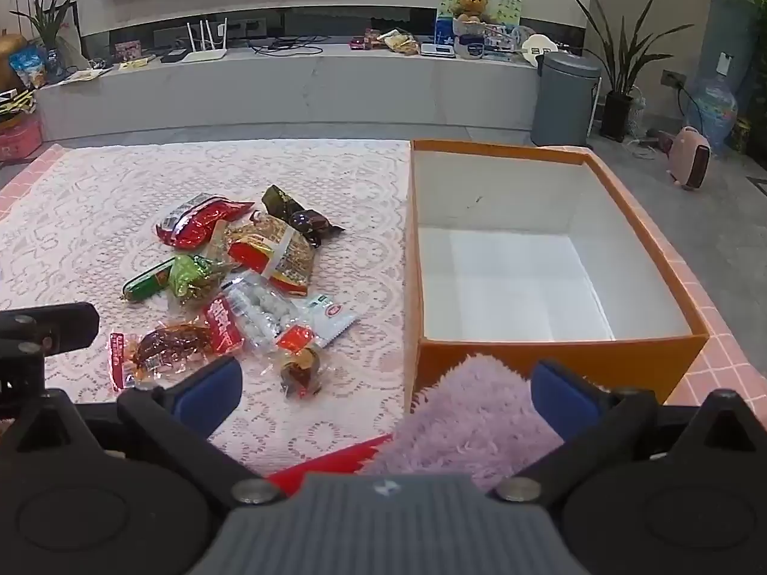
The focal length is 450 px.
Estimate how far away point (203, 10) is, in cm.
179.2
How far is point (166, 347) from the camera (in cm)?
36.7
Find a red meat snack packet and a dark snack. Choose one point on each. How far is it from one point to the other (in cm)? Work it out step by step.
Red meat snack packet: at (186, 227), depth ≈ 50.5 cm
Dark snack: at (310, 225), depth ≈ 50.8 cm
Gap in the image plane ≈ 15.4 cm
Depth gap = 50.8 - 50.5 = 0.3 cm
Total distance = √(gap in the image plane² + depth gap²) = √(15.4² + 0.3²) = 15.4 cm
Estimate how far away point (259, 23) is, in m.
1.834
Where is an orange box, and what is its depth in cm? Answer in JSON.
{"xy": [530, 259], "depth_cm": 51.1}
